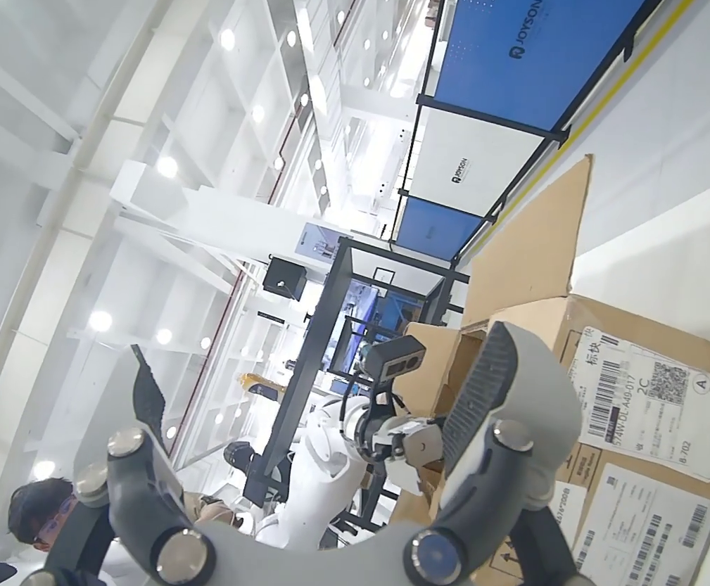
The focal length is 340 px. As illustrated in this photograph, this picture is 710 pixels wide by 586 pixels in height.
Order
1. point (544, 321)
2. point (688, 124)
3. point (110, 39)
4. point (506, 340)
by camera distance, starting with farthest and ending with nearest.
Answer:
1. point (110, 39)
2. point (688, 124)
3. point (544, 321)
4. point (506, 340)

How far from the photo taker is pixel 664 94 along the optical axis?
1592 millimetres

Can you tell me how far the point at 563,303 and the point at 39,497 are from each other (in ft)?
4.717

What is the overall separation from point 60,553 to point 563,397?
11.4 cm

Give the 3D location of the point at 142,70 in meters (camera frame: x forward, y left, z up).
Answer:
(3.274, 2.165, 2.266)

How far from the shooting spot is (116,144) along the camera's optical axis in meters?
3.199

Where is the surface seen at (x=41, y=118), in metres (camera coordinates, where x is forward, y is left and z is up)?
(3.015, 3.083, 1.725)

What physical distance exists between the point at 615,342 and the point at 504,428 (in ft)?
0.800

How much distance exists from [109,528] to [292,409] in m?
1.004

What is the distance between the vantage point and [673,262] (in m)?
0.381

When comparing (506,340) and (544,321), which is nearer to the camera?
(506,340)

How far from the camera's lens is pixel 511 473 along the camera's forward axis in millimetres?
68

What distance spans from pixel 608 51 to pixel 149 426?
9.648ft

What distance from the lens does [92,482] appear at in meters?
0.068

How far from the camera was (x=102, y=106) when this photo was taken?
3.171 metres

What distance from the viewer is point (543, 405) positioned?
7.8cm

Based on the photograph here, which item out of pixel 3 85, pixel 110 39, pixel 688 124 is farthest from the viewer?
pixel 110 39

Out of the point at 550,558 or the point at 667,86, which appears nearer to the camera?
the point at 550,558

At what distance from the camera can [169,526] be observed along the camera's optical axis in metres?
0.057

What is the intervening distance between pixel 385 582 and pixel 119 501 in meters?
0.051

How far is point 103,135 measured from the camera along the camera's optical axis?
10.620 feet

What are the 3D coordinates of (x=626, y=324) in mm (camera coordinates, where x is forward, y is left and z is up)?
(259, -201, -24)

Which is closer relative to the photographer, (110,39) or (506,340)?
(506,340)
